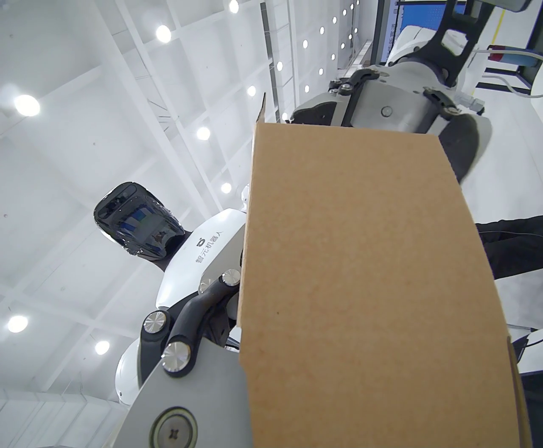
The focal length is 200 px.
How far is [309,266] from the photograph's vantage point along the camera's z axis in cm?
5.9

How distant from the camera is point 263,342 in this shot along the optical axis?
1.93 inches

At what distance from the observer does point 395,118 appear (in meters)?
0.148

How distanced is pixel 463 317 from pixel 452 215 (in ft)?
0.113

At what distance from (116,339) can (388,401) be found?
18.834ft

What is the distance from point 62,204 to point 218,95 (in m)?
3.347

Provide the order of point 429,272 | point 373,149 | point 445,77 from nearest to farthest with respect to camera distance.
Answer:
point 429,272 < point 373,149 < point 445,77

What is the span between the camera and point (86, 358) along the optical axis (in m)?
3.864

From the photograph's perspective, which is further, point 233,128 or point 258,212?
point 233,128

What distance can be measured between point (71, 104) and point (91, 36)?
3.189 ft

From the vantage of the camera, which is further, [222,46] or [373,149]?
[222,46]

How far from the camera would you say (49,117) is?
8.621ft

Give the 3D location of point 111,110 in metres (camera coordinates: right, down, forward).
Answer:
(-2.358, -1.632, 3.098)

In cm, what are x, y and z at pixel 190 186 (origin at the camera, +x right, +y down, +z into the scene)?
(-143.6, -55.5, 404.9)

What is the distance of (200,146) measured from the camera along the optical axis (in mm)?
4216

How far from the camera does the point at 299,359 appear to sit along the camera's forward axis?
0.154ft

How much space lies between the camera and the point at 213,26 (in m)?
3.602

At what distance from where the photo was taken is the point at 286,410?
0.139 feet

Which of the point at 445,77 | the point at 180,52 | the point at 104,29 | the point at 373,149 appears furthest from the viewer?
the point at 180,52

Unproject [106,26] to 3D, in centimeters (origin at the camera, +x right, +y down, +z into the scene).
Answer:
(-213.0, -258.1, 254.4)

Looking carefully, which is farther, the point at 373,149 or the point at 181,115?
the point at 181,115

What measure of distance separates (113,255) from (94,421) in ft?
12.438

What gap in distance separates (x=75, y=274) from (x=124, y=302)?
105.1 cm
